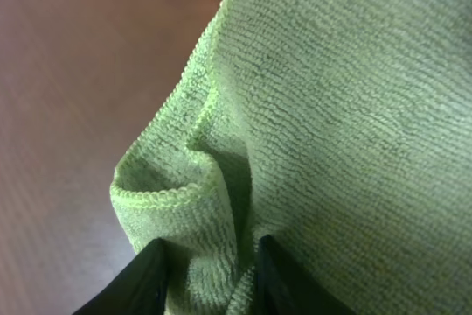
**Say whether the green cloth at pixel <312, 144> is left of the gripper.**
no

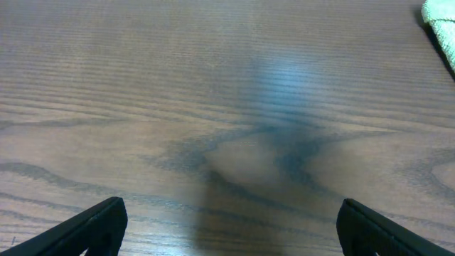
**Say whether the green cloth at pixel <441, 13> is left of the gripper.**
no

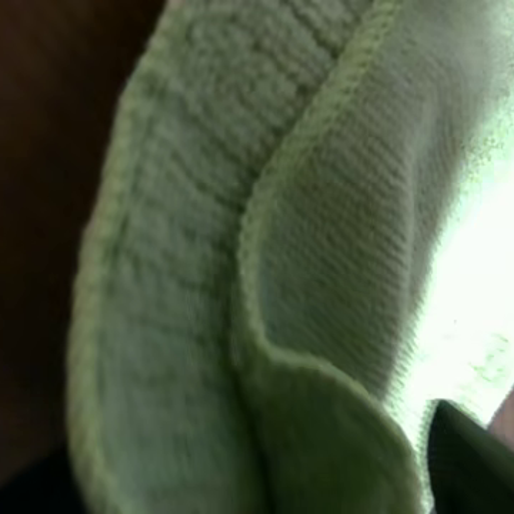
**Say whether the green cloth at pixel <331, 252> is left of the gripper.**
no

